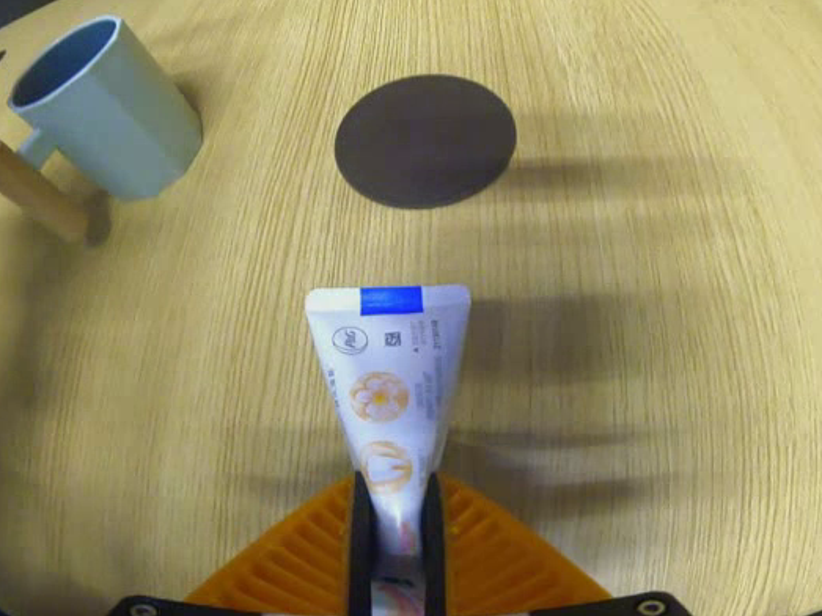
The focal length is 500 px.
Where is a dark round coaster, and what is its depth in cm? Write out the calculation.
Location: (429, 129)
Edge pixels: (335, 142), (516, 142)
Apparent size = 516 - 335 = 181 px
True size ~ 8.3 cm
Depth = focal length * true size / apparent size = 500 * 8.3 / 181 = 22.9 cm
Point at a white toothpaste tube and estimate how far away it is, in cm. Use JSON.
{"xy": [388, 330], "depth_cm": 12.1}
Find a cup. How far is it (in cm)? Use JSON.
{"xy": [109, 113], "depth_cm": 18.8}
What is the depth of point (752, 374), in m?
0.15
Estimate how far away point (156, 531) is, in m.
0.16
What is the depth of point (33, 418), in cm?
19.5
